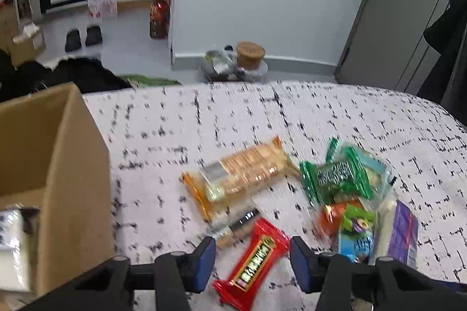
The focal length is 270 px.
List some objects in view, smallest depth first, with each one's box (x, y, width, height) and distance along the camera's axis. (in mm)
- purple snack package: [369, 200, 50, 69]; 184 mm
- blue green snack packet: [338, 205, 37, 58]; 195 mm
- orange snack package: [182, 136, 117, 85]; 213 mm
- green snack packet: [300, 146, 73, 58]; 218 mm
- blue green snack packet: [326, 138, 67, 66]; 249 mm
- black shoe: [64, 29, 18, 24]; 1177 mm
- black shoe: [85, 25, 18, 22]; 1237 mm

